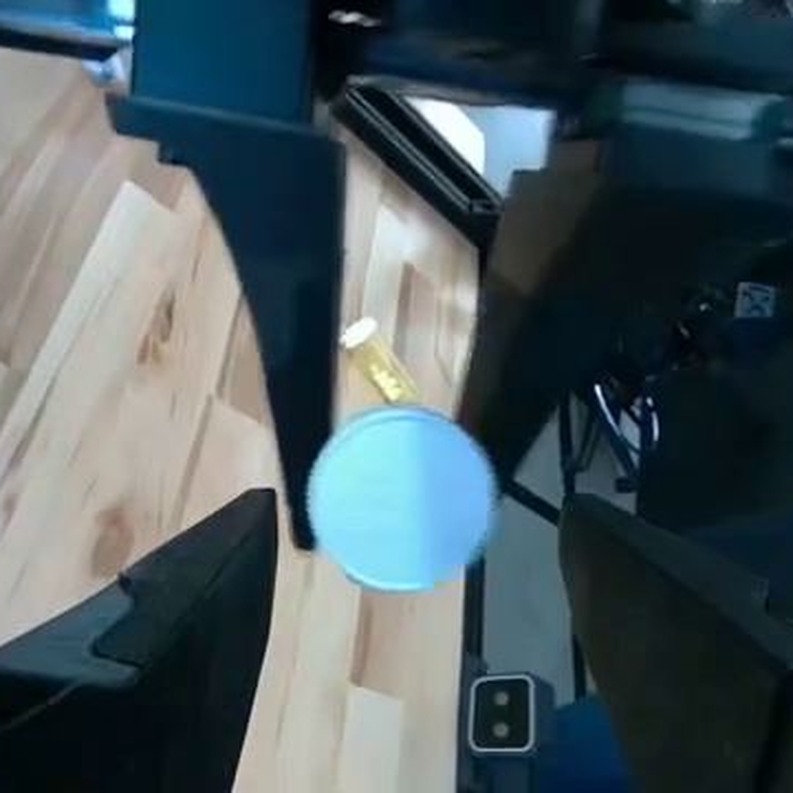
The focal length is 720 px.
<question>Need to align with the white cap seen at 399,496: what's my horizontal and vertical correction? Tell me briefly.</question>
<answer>0.6 cm to the left and 0.8 cm up should do it.</answer>
